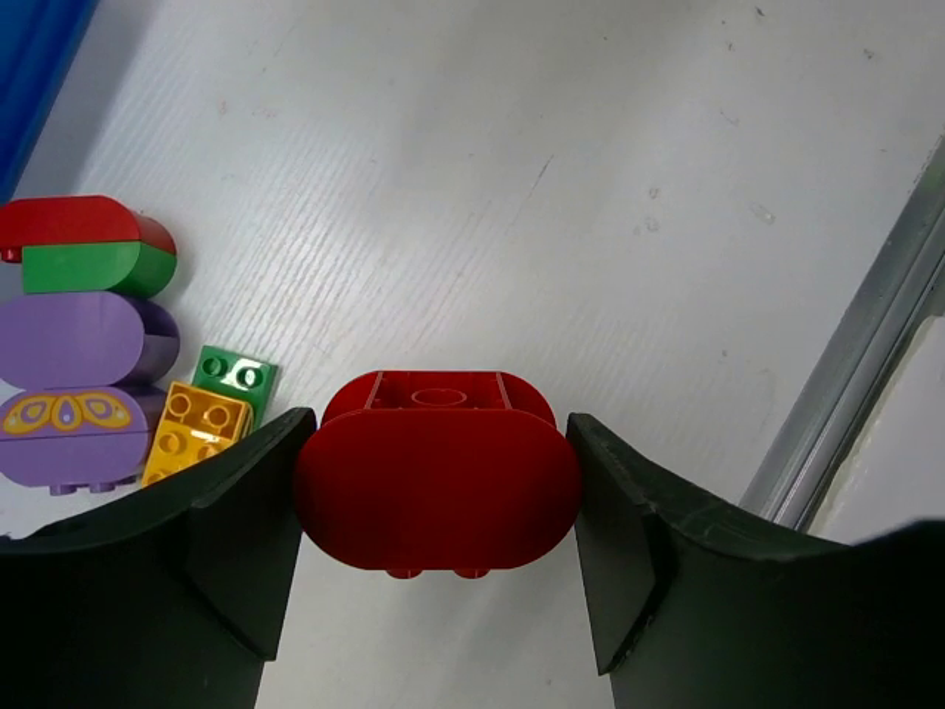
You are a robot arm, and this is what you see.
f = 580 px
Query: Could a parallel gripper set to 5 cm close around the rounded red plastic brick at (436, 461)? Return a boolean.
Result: false
